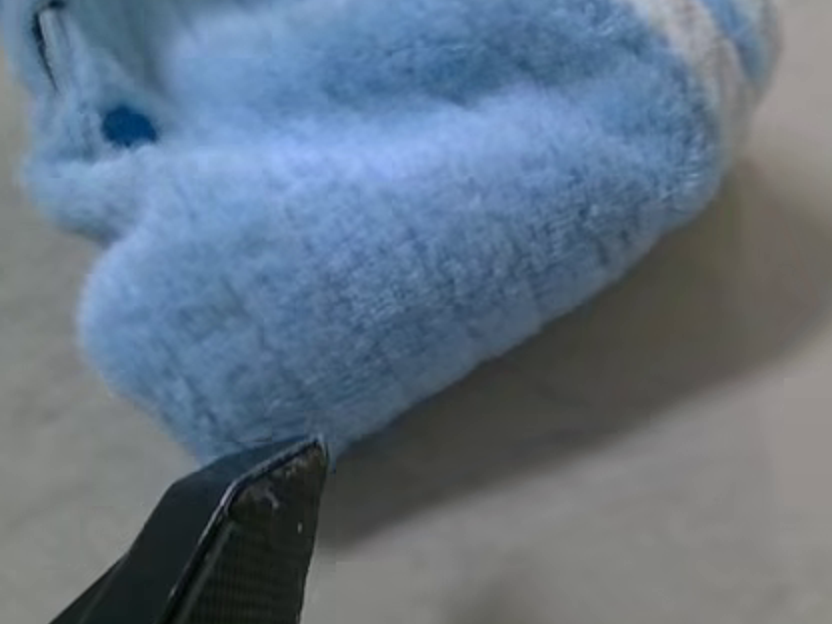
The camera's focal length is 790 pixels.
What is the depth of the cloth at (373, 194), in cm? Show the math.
Real size ~ 11.2 cm
Edges: (33, 194), (711, 194)
Size in the image = 711 - 33 = 678 px
Distance = focal length * real size / size in the image = 790 * 11.2 / 678 = 13.1 cm
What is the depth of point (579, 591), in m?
0.127
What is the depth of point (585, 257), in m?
0.123
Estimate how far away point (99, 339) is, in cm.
11.1
